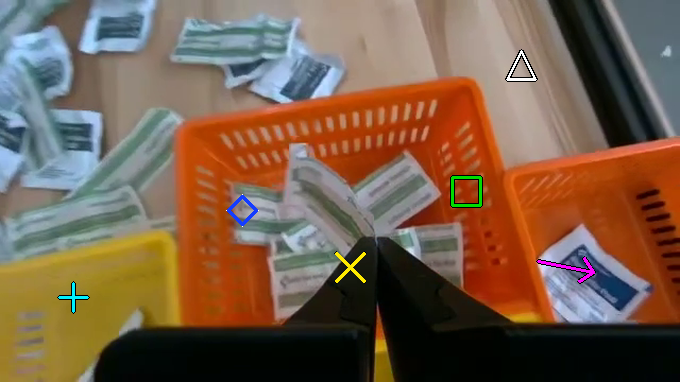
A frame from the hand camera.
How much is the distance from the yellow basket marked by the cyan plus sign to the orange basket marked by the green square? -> About 23.1 centimeters
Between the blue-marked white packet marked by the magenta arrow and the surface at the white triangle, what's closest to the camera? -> The blue-marked white packet marked by the magenta arrow
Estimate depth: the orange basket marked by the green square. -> About 18.4 centimeters
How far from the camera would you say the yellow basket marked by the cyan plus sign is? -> About 19.7 centimeters
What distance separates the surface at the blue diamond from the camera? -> About 19.7 centimeters
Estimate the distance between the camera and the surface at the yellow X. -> About 8.2 centimeters
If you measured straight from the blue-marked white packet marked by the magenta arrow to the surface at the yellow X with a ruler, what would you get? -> About 17.9 centimeters
